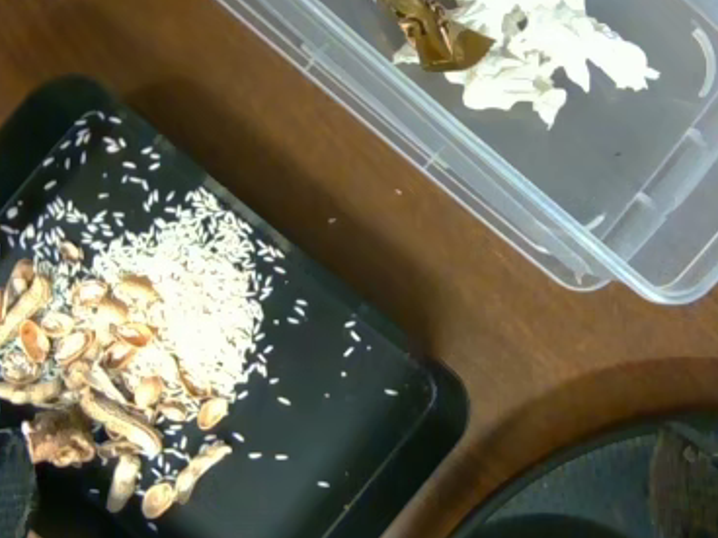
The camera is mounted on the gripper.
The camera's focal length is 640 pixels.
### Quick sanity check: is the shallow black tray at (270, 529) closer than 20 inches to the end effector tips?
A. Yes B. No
A. Yes

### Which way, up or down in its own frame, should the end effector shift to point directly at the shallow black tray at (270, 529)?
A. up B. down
B. down

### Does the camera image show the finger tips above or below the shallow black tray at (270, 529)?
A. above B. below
A. above

